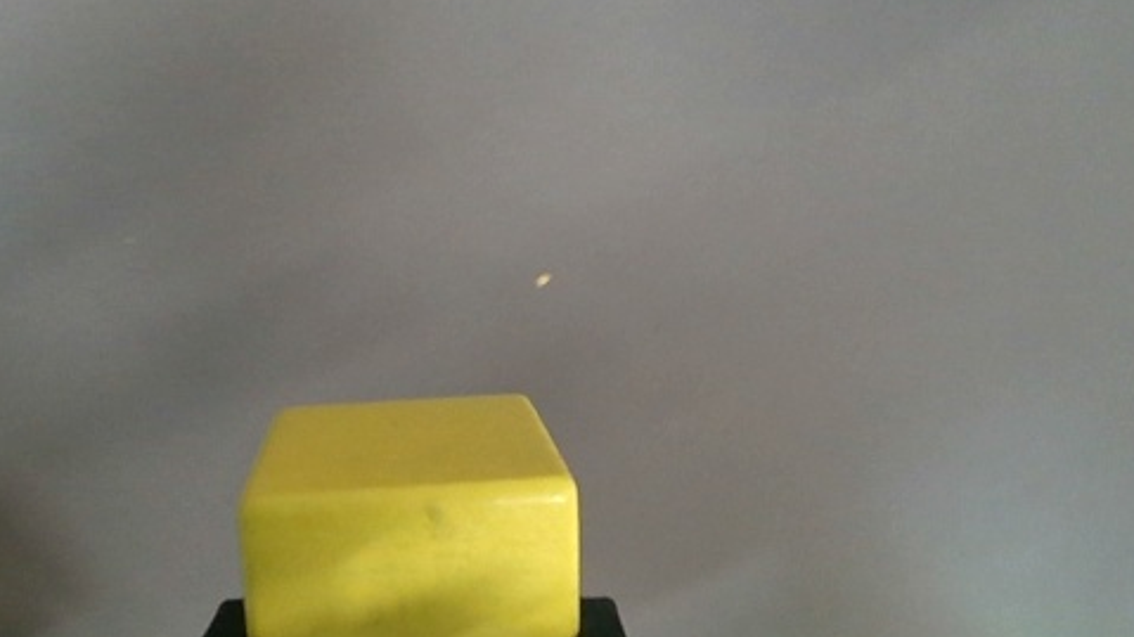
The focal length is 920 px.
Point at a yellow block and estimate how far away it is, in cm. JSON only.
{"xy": [408, 586], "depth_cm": 13.0}
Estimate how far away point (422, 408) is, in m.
0.170
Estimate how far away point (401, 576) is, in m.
0.130
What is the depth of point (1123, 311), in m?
0.434
